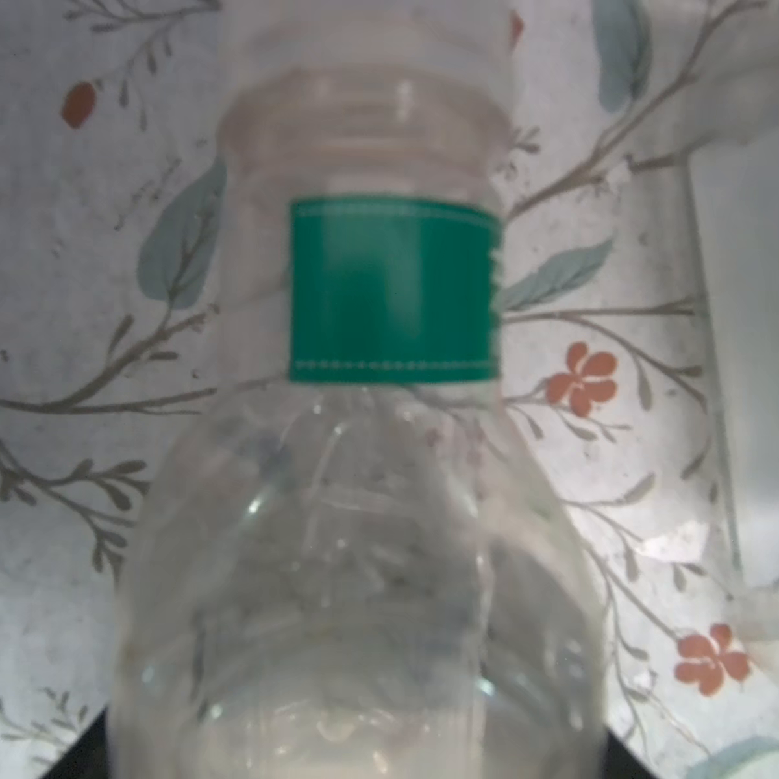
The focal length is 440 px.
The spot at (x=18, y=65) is 0.0 centimeters above the tabletop.
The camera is 9.5 centimeters above the tabletop.
